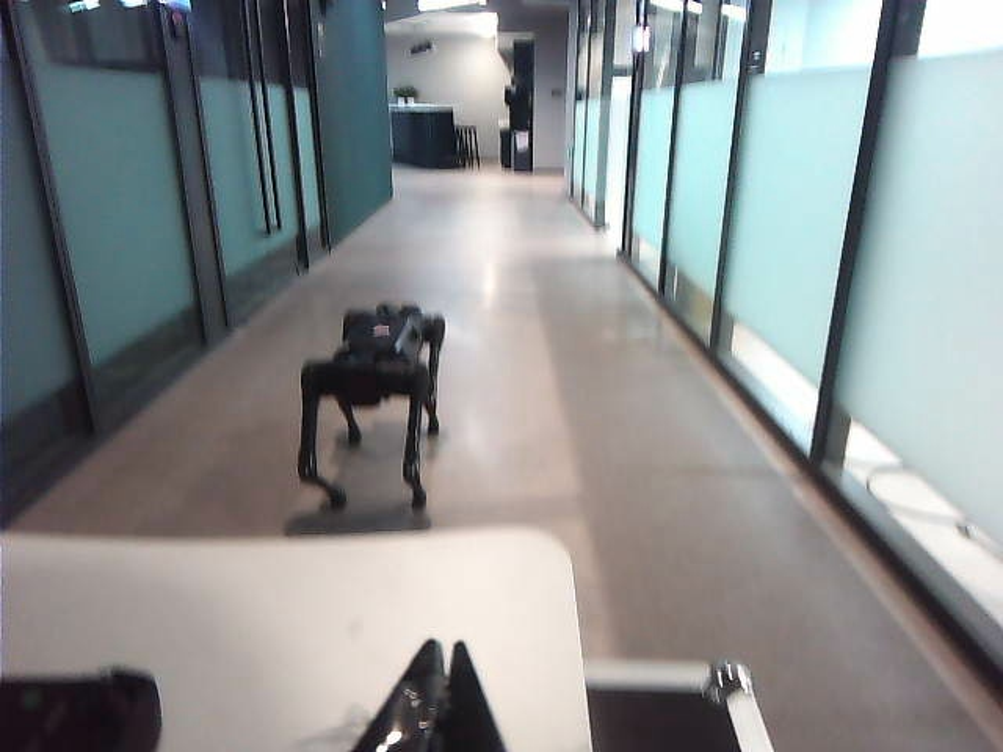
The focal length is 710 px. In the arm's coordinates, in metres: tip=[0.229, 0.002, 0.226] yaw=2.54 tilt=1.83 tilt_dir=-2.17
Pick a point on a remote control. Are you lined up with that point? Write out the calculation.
Remote control: at (71, 713)
Going straight down, the gripper lands: below the picture
Gap right in the picture ≈ -0.243 m
Gap up in the picture ≈ 0.246 m
Picture right, in the arm's axes = (cos(yaw), sin(yaw)) = (cos(2.54), sin(2.54)) = (-0.824, 0.566)
Picture up, in the arm's axes = (-sin(yaw), cos(yaw)) = (-0.566, -0.824)
Move = gap right × picture right + gap up × picture up = -0.243 × (-0.824, 0.566) + 0.246 × (-0.566, -0.824) = (0.061, -0.340) m
Goal = tip + move = (0.229, 0.002) + (0.061, -0.340) = (0.290, -0.338) m
Distance to move = √(0.061² + (-0.340)²) = 0.345 m
Lined up (within 0.02 m)? 0.345 ≥ 0.02, so no
